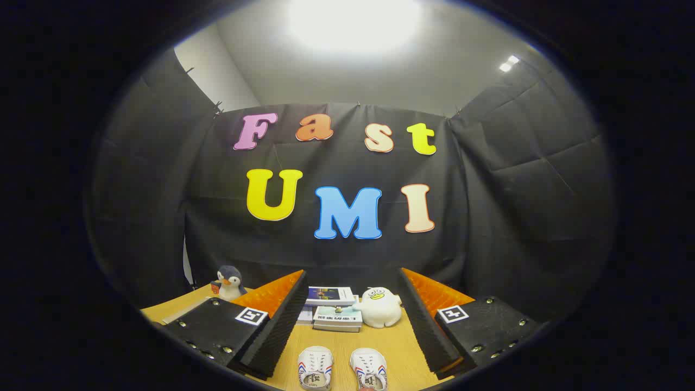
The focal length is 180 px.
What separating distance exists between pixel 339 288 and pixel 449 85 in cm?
305.0

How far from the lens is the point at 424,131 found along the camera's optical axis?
1045 millimetres

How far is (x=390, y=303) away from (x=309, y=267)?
529mm

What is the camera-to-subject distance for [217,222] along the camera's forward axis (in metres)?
0.863

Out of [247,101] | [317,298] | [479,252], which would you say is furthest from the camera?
[247,101]

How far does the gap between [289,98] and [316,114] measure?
2.007 metres

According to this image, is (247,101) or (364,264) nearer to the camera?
(364,264)

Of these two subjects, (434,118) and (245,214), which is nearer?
(245,214)

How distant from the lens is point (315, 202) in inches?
37.82

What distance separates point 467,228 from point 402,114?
0.965 meters

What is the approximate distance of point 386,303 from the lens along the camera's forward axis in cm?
52.2

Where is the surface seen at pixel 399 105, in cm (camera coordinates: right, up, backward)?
(73.8, 176.1, -237.1)

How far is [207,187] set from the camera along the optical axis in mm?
876

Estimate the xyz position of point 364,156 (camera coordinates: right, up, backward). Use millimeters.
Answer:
(70, 309, -1019)

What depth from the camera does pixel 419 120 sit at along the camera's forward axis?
3.520ft

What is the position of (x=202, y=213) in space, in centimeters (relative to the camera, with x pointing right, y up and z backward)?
(-98.0, -8.5, -85.1)

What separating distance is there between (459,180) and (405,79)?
210.6 centimetres

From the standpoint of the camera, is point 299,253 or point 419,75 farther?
point 419,75

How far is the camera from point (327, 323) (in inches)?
18.00

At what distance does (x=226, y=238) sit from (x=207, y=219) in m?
0.205

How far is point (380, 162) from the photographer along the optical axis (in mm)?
1017

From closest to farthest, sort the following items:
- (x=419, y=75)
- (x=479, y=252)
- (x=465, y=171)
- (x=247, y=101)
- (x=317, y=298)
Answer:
1. (x=317, y=298)
2. (x=479, y=252)
3. (x=465, y=171)
4. (x=419, y=75)
5. (x=247, y=101)

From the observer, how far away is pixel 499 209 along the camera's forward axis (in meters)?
0.612
